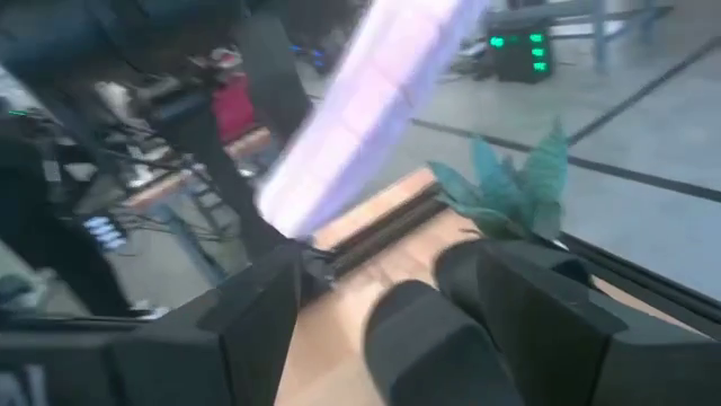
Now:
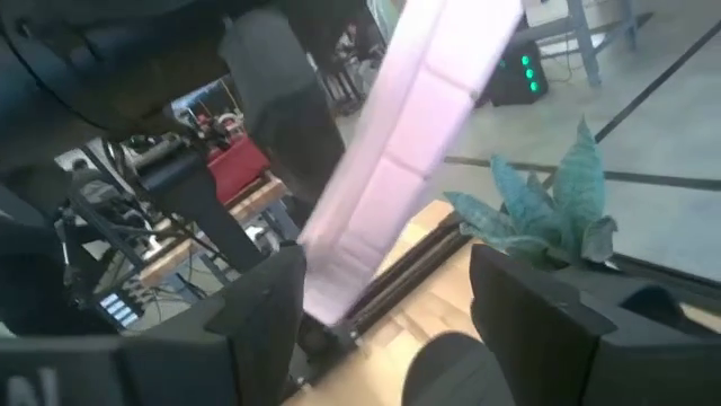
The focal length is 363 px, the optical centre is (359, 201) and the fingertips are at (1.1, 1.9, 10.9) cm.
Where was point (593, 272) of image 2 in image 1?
[536, 245]
